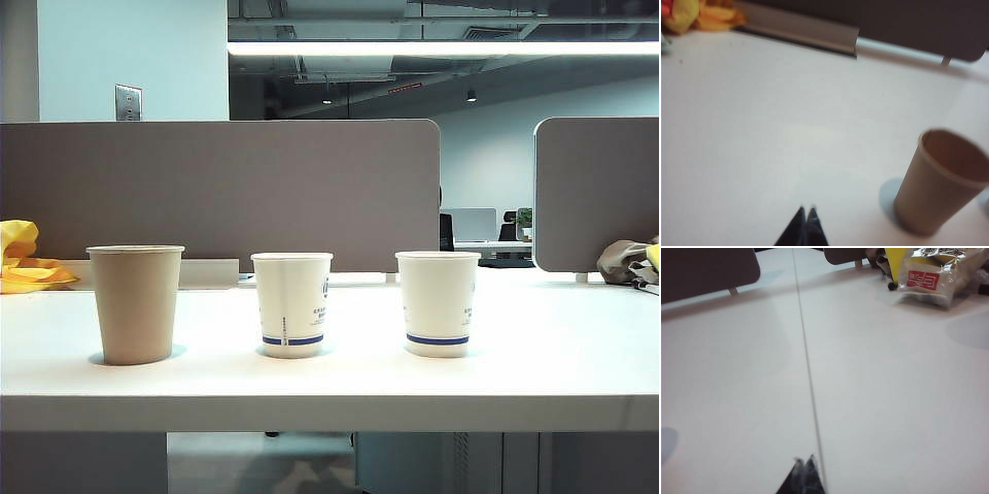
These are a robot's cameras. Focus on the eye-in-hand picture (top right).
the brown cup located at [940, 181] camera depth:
202 mm
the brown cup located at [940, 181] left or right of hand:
right
